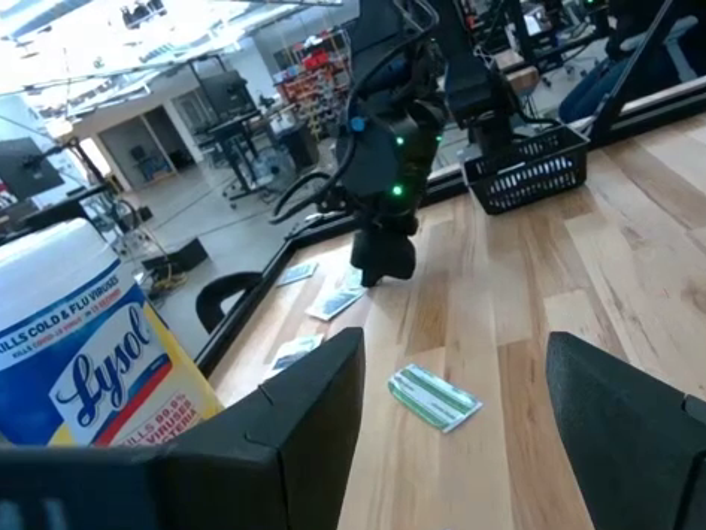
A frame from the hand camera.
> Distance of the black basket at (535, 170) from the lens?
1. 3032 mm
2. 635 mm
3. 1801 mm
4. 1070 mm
2
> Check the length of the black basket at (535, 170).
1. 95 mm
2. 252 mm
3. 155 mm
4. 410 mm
3
